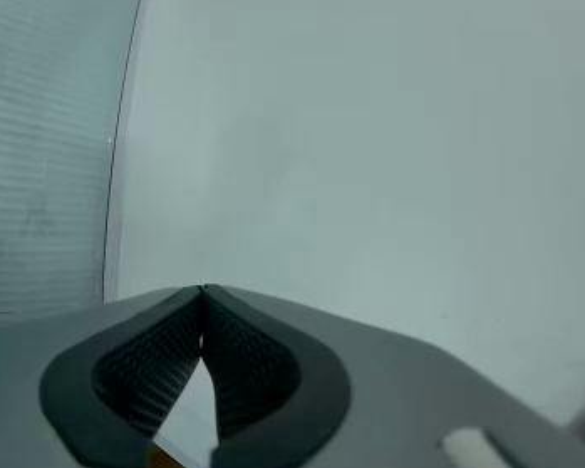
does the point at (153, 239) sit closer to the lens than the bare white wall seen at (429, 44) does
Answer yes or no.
no
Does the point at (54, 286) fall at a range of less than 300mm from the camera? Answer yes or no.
no
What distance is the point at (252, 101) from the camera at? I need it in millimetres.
587mm
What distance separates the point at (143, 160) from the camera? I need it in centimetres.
51.8cm
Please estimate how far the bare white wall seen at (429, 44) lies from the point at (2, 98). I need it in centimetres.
91.2cm
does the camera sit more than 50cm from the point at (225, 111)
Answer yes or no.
yes
